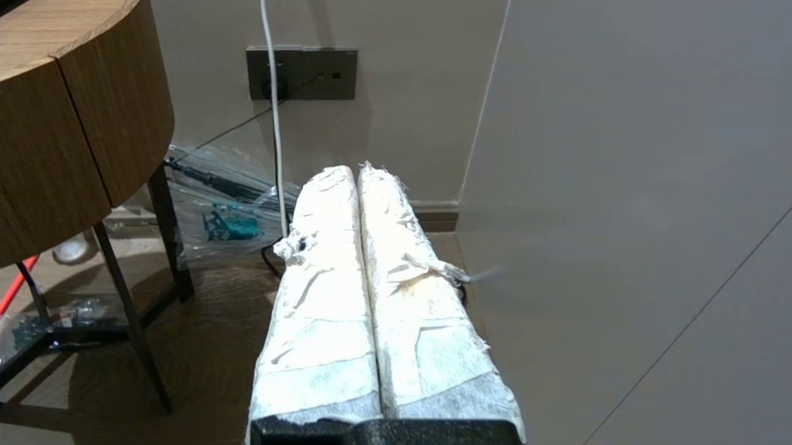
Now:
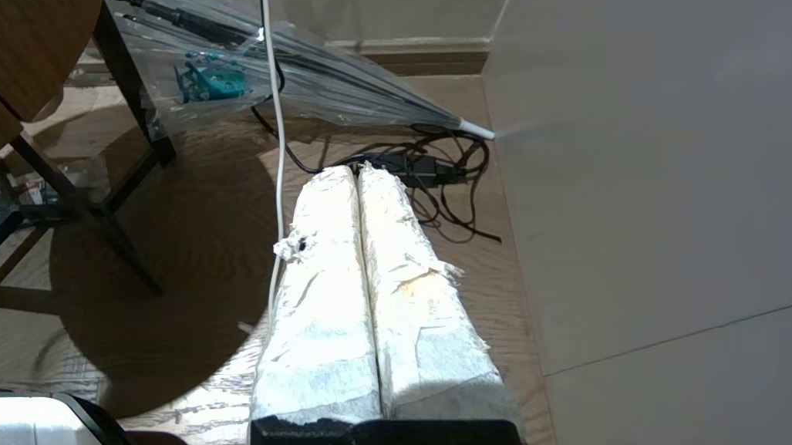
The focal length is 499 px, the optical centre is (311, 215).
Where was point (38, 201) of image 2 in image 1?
[70, 327]
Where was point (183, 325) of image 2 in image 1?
[188, 443]
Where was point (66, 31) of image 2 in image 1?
[149, 154]
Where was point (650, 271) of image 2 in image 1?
[592, 348]
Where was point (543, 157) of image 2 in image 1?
[506, 283]
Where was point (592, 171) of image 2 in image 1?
[541, 281]
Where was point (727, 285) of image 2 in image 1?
[638, 336]
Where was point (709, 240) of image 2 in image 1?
[620, 305]
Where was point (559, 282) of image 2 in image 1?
[534, 389]
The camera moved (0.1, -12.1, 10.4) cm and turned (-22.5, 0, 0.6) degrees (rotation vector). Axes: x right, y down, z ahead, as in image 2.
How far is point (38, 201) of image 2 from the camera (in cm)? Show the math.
In image 1: (70, 327)
Lens distortion: small
Without the rotation = (70, 327) rotated by (22.5, 0, -0.6) degrees = (73, 131)
Parallax in y = 131 - 201 = -70 px
Pixels from centre = 131 - 215 = -84 px
Depth = (focal length * move down - pixels from centre * move ahead) / parallax = (499 * (-12.1) - (-84) * 10.4) / (-70) = (-6037.9 - (-873.6)) / (-70) = -5164.3 / (-70) = 73.8 cm
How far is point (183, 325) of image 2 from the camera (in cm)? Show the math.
In image 1: (188, 443)
Lens distortion: small
Without the rotation = (188, 443) rotated by (22.5, 0, -0.6) degrees = (200, 234)
Parallax in y = 234 - 325 = -91 px
Pixels from centre = 234 - 215 = 19 px
Depth = (focal length * move down - pixels from centre * move ahead) / parallax = (499 * (-12.1) - 19 * 10.4) / (-91) = (-6037.9 - 197.6) / (-91) = -6235.5 / (-91) = 68.5 cm
